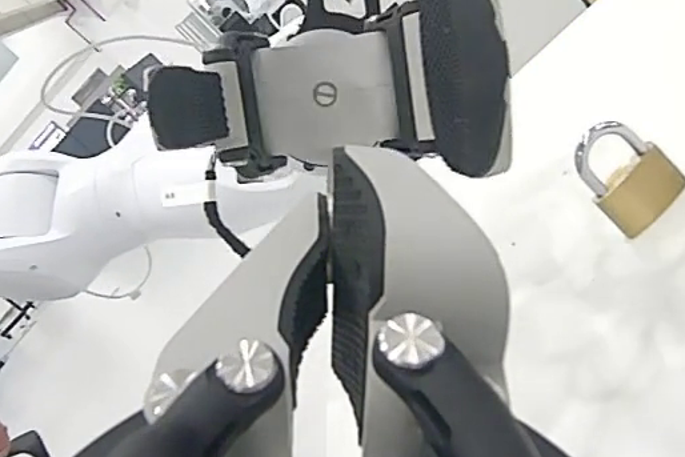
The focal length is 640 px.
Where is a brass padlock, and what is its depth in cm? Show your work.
Pixel: (637, 195)
Endpoints: (596, 200), (654, 145)
Apparent size = √((654 - 596)² + (200 - 145)²) = 80 px
True size ≈ 4.1 cm
Depth = focal length · true size / apparent size = 640 · 4.1 / 80 = 32.8 cm
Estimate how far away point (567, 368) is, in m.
0.328
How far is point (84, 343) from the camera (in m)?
4.317
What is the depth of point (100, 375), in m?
3.881
